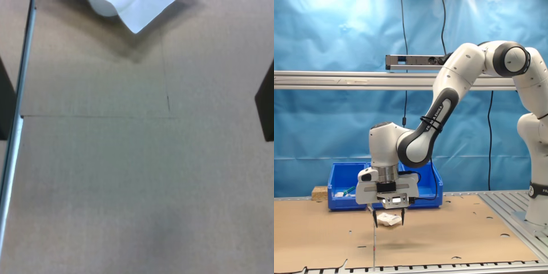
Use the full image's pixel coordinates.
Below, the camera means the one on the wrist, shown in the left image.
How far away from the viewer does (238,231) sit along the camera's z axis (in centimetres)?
14.6

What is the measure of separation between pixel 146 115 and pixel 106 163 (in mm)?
33

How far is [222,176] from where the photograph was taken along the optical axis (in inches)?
6.29

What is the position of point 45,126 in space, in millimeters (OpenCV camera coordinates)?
(-43, -5, 164)

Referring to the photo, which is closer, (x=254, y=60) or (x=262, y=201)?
(x=262, y=201)

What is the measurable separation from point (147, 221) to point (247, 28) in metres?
0.140

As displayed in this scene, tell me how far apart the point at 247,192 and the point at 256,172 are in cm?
1.1

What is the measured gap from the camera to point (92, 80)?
0.182m

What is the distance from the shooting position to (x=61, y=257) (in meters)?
0.132

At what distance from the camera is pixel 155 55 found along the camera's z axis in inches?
7.78

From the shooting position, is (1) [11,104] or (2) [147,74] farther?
(2) [147,74]

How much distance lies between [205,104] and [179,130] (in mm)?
23

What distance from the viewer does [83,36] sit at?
0.200 metres

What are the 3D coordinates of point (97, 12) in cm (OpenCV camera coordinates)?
(-2.3, -7.2, 20.3)

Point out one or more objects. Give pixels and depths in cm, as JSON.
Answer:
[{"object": "packet", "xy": [133, 11], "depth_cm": 18.3}]

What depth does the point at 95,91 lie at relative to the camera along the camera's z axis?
0.179 m

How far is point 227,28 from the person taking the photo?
21.8 centimetres
